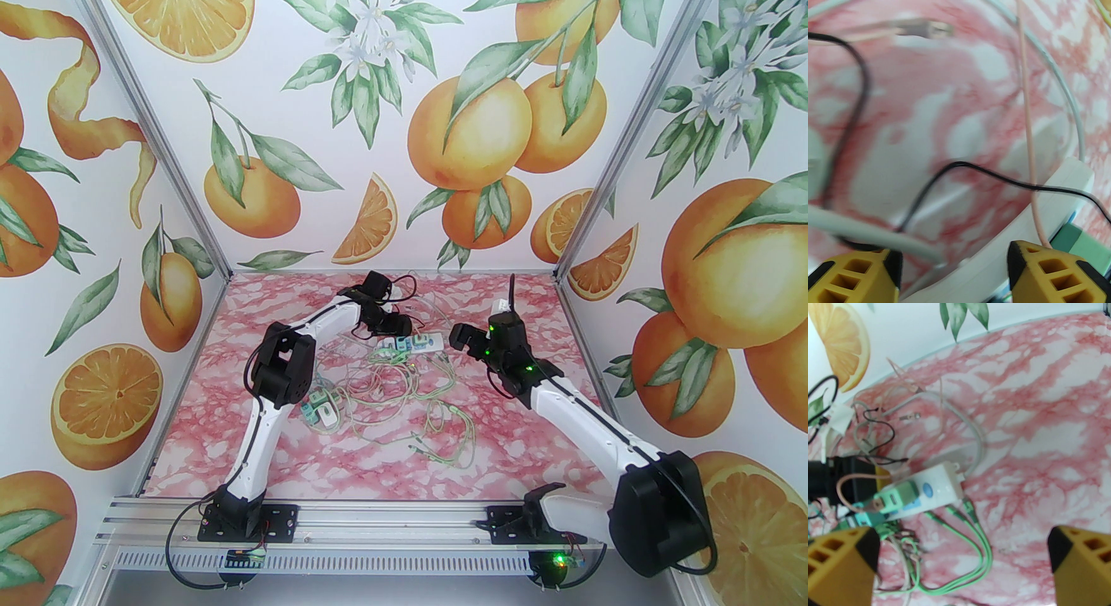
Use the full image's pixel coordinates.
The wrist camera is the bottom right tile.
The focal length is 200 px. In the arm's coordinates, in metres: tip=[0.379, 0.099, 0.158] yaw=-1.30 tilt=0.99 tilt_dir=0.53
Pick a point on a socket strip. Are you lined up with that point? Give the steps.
Socket strip: at (943, 483)
Spot straight below the gripper: (1013, 539)
Error right in the image ≈ -0.080 m
Error up in the image ≈ 0.074 m
Image right, in the arm's axes = (cos(yaw), sin(yaw)) = (cos(-1.30), sin(-1.30)) = (0.267, -0.964)
Image up, in the arm's axes = (-sin(yaw), cos(yaw)) = (0.964, 0.267)
Move = error right * image right + error up * image up = -0.080 * (0.267, -0.964) + 0.074 * (0.964, 0.267) = (0.050, 0.097) m
Goal = tip + move = (0.379, 0.099) + (0.050, 0.097) = (0.429, 0.196) m
Distance to move = sqrt(0.050^2 + 0.097^2) = 0.109 m
Lined up (within 0.02 m)? 0.109 >= 0.02, so no
